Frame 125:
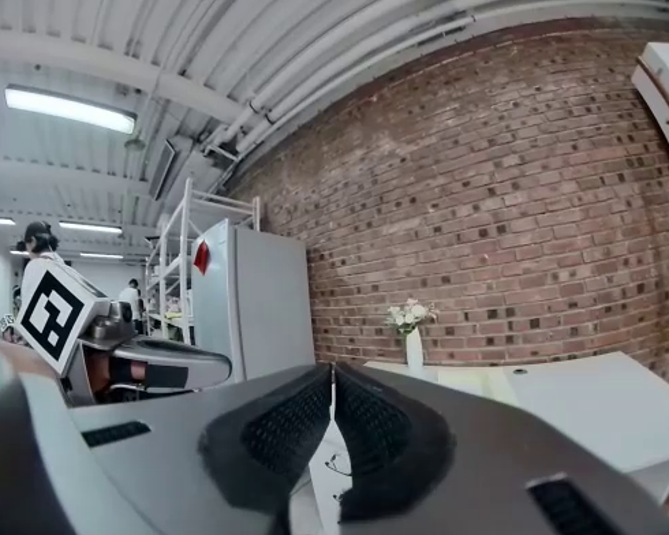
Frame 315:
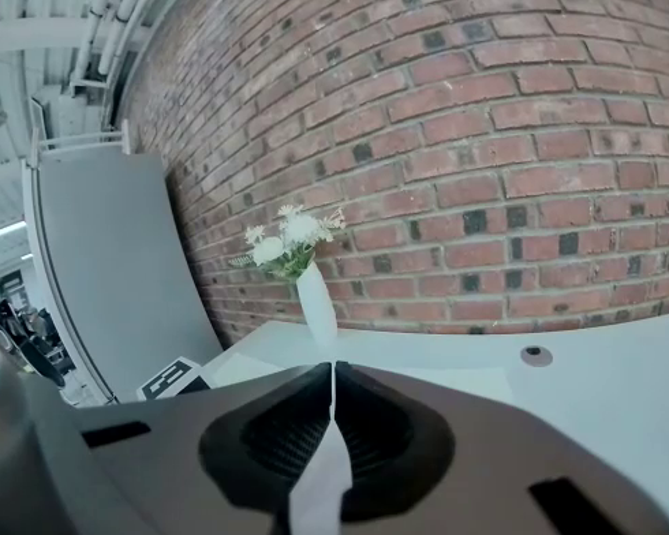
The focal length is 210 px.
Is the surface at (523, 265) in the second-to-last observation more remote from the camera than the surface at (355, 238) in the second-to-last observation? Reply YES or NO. NO.
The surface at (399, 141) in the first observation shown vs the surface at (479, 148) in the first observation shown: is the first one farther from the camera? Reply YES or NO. YES.
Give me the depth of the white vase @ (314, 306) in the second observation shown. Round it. 19 inches.
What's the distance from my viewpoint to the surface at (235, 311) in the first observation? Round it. 34 inches.
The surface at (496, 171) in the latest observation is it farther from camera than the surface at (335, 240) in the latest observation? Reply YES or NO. NO.
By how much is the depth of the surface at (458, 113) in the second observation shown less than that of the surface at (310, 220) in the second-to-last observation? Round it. 44 inches.
